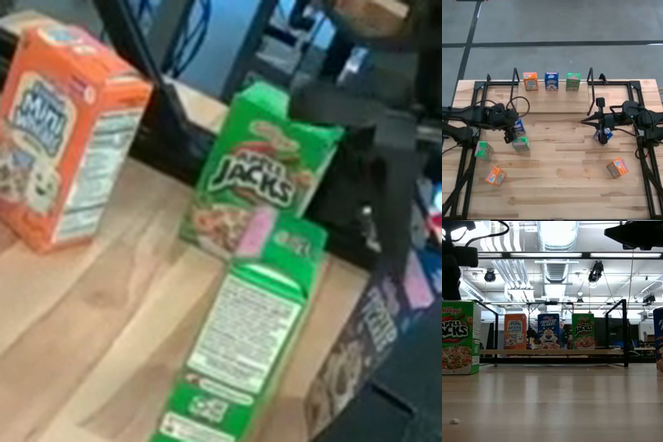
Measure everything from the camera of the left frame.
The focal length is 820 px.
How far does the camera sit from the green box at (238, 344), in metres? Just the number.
0.403
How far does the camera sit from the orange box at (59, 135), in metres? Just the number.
0.529
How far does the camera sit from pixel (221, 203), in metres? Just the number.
0.605
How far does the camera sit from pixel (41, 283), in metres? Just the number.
0.533
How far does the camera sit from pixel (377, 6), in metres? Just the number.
1.708
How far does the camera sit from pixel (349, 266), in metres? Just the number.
0.682
